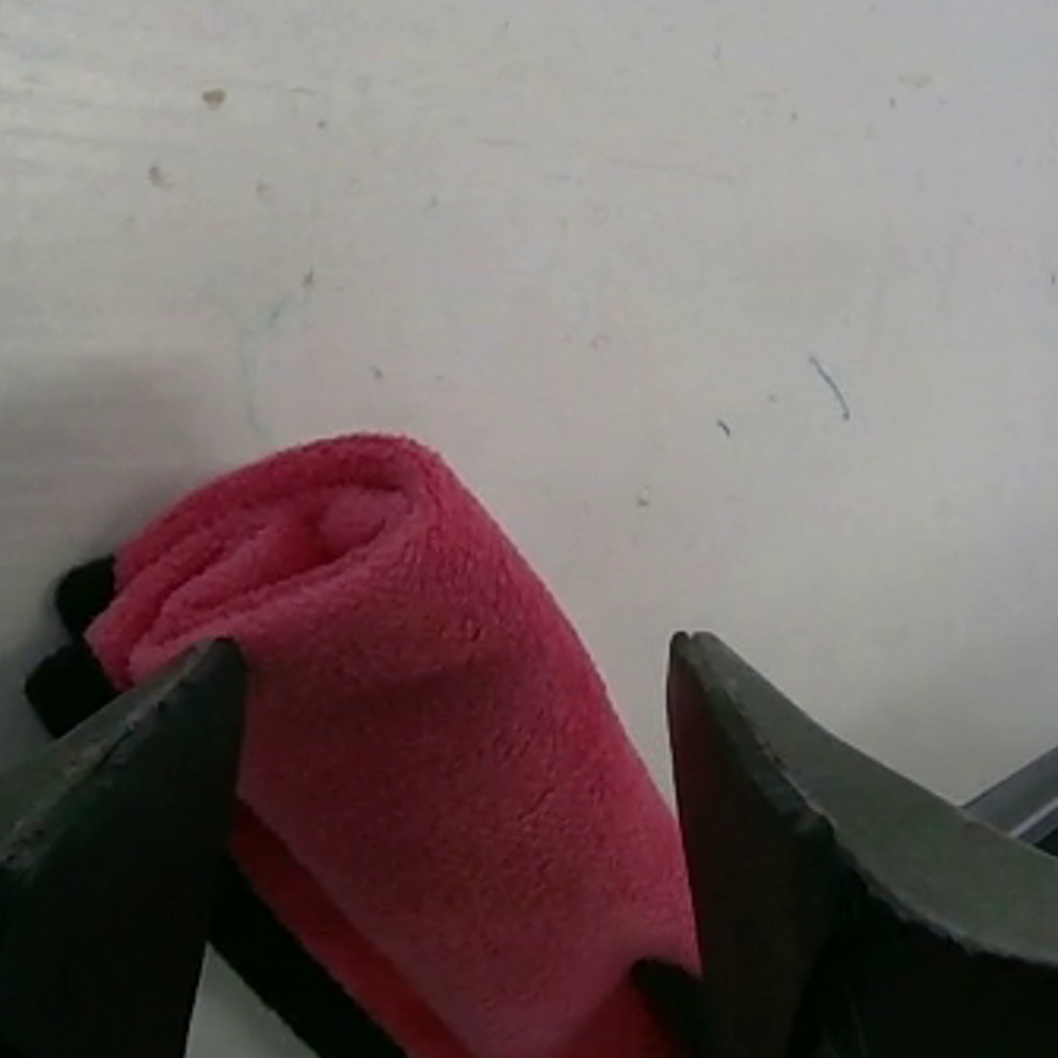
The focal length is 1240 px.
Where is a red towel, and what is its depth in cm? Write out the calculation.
Position in the image: (459, 832)
Edges: (301, 940), (617, 724)
Apparent size = √((617 − 301)² + (940 − 724)²) = 383 px
Physical size ≈ 5.4 cm
Depth = focal length × physical size / apparent size = 1240 × 5.4 / 383 = 17.5 cm
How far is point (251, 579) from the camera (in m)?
0.153
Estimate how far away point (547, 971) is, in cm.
17.2
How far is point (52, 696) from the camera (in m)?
0.171
